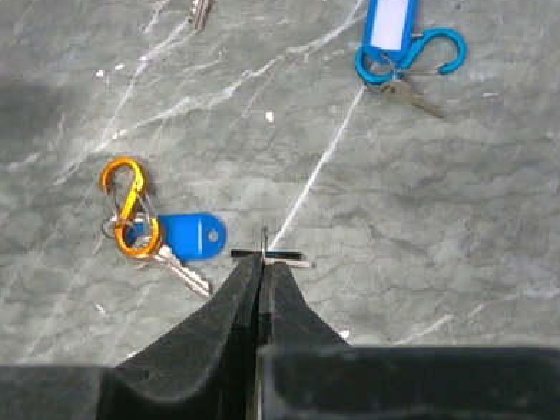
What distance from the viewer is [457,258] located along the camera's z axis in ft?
0.818

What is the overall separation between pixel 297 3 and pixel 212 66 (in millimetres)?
53

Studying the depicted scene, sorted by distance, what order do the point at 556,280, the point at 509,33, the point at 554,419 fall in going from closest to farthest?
the point at 554,419 → the point at 556,280 → the point at 509,33

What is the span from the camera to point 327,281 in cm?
25.6

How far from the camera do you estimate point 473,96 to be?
26.0 cm

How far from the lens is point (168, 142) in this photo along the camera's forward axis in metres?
0.279

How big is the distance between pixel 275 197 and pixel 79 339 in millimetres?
115

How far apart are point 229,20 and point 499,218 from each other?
0.163 metres

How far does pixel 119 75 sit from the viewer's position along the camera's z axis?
289 mm

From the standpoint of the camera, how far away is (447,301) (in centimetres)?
24.7

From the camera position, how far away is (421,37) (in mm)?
263

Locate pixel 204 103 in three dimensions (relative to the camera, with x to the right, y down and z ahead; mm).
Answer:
(-38, -53, 280)

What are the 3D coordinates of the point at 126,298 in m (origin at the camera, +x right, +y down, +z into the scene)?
(-0.073, 0.042, 0.269)

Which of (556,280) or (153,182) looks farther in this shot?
(153,182)

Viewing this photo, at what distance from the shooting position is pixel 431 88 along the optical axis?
0.264 m

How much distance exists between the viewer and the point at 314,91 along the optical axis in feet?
0.893

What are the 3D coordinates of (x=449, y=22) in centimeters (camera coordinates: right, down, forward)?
(8.1, -9.0, 26.8)

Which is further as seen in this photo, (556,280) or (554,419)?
(556,280)

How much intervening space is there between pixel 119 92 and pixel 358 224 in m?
0.139

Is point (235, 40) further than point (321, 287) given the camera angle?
Yes

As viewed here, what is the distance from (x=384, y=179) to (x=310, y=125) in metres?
0.044

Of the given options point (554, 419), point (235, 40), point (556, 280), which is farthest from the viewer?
point (235, 40)

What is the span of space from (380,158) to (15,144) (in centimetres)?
18.7
